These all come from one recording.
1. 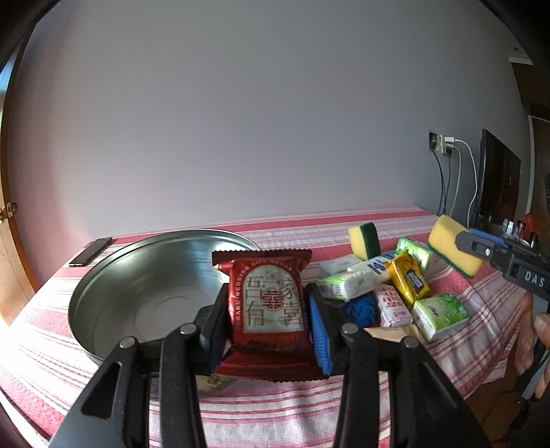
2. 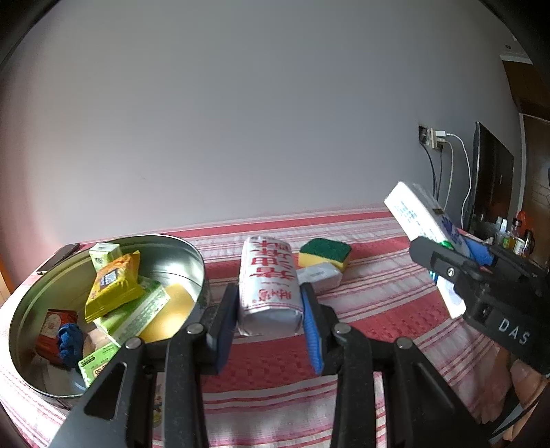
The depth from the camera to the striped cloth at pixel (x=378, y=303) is 0.21 metres.
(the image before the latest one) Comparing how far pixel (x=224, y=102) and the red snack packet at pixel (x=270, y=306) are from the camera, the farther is pixel (x=224, y=102).
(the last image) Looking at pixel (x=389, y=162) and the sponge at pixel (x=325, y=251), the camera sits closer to the sponge at pixel (x=325, y=251).
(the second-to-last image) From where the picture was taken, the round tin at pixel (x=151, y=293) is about 0.27 metres away.
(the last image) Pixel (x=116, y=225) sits 0.44 metres from the camera.
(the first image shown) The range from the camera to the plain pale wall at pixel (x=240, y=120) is 0.46 metres.
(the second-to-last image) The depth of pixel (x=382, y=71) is 0.45 metres.
